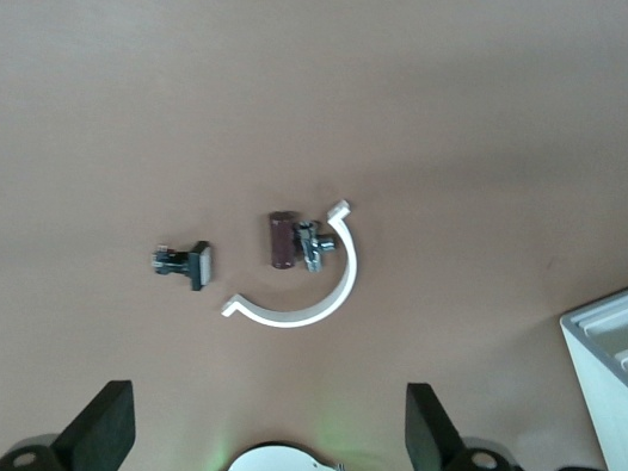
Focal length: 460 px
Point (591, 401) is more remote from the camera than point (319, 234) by 85mm.
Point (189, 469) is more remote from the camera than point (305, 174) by 169mm.
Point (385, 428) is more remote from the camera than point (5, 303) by 113mm.
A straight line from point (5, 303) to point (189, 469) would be 351mm long.
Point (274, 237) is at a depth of 515mm.
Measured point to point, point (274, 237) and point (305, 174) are 78mm apart.
